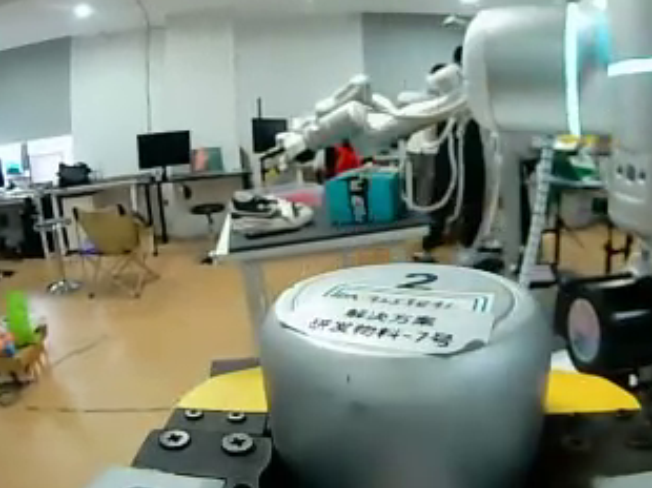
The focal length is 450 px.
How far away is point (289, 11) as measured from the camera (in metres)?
4.551

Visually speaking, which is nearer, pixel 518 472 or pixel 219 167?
pixel 518 472

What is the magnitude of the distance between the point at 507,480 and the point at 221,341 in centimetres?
254.6

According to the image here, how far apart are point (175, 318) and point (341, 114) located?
6.483ft

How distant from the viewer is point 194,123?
15.308ft

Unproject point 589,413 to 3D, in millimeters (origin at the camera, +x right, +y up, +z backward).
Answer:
(52, -38, -77)

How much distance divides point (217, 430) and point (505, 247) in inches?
91.76

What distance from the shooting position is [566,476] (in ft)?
0.201

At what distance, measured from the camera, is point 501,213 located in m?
2.186

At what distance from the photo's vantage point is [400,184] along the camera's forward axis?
1569mm

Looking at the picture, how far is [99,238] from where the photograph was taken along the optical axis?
3.141 metres

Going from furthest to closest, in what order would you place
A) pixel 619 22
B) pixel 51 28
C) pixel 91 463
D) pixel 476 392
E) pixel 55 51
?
pixel 55 51 → pixel 51 28 → pixel 91 463 → pixel 619 22 → pixel 476 392

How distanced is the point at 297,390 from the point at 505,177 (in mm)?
2284

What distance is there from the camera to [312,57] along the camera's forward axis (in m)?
4.729

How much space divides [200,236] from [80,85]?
7.545ft

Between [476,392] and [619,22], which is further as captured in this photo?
[619,22]

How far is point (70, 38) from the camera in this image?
4.358 metres

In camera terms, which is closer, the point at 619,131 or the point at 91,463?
the point at 619,131

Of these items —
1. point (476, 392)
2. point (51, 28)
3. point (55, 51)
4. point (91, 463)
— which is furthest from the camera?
point (55, 51)

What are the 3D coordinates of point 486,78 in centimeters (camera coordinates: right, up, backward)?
(10.6, 11.1, -27.0)

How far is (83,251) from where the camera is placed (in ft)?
12.283

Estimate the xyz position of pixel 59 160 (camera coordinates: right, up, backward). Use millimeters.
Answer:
(-3288, 846, -4665)

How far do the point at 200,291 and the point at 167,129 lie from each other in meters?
2.216
